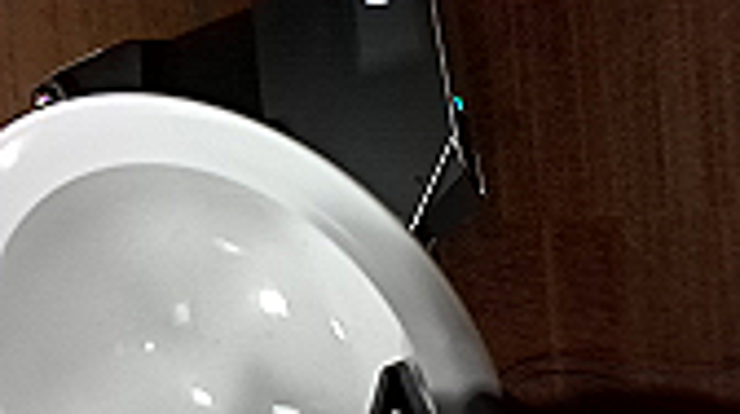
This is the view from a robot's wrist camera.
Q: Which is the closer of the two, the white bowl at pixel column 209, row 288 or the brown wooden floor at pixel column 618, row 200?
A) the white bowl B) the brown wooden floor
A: A) the white bowl
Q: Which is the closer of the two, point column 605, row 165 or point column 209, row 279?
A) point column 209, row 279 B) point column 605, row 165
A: A) point column 209, row 279
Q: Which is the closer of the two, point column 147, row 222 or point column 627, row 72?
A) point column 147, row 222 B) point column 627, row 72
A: A) point column 147, row 222
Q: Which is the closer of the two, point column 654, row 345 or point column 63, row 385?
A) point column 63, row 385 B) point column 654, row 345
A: A) point column 63, row 385
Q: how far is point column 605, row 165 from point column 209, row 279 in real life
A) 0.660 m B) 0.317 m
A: A) 0.660 m
